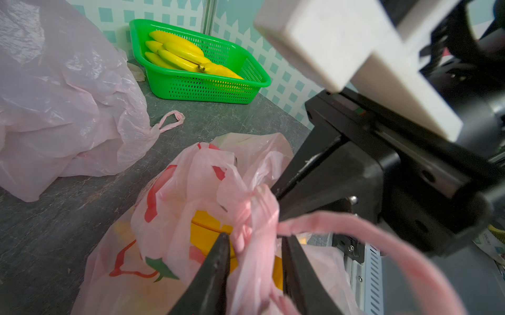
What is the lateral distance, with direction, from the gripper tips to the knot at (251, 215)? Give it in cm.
0.2 cm to the left

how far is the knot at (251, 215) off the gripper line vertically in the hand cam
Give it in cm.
2.2 cm up

